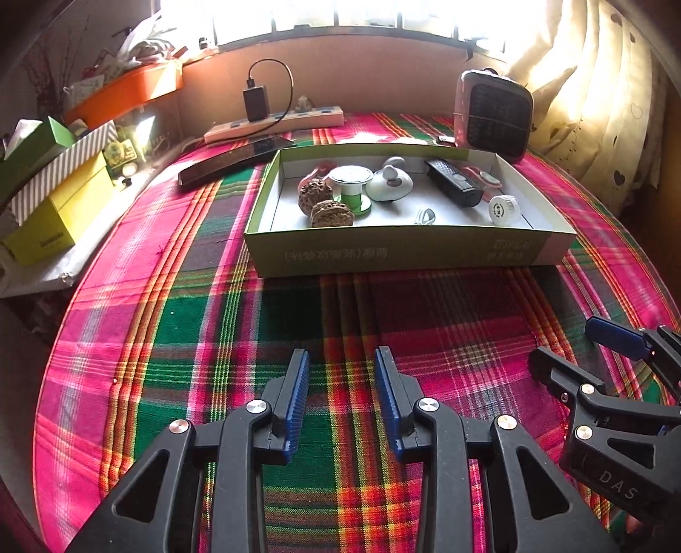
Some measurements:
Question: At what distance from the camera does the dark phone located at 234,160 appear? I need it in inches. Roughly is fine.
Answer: 11

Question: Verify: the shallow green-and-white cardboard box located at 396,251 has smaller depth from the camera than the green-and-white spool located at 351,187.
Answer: yes

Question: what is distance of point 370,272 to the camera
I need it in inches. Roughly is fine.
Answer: 6

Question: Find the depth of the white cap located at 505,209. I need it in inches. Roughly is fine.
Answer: 7

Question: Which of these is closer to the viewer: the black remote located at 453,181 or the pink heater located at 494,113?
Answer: black remote

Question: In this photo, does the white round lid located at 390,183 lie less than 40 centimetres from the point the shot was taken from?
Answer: yes

